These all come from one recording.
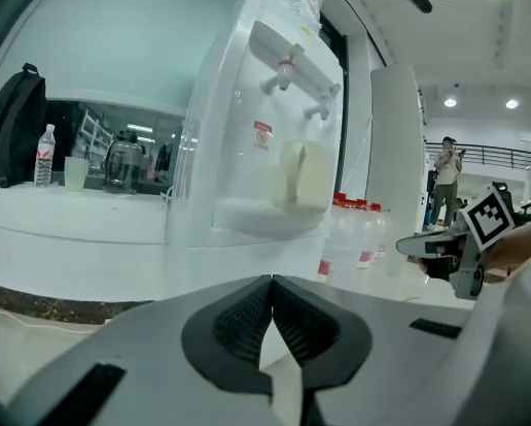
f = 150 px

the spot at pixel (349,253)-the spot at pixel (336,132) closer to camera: The spot at pixel (336,132)
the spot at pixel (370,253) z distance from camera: 29.3in
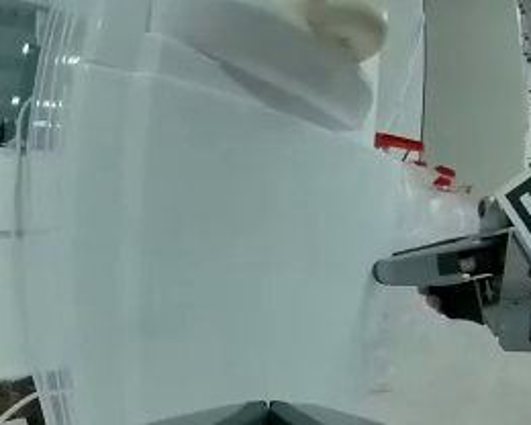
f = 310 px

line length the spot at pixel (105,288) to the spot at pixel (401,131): 56.4in
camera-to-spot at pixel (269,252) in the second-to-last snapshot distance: 9.6in
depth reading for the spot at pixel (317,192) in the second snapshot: 9.7in
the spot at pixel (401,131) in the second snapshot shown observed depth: 52.2in
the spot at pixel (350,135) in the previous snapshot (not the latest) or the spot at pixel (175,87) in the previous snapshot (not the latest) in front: The spot at pixel (175,87) in the previous snapshot (not the latest)
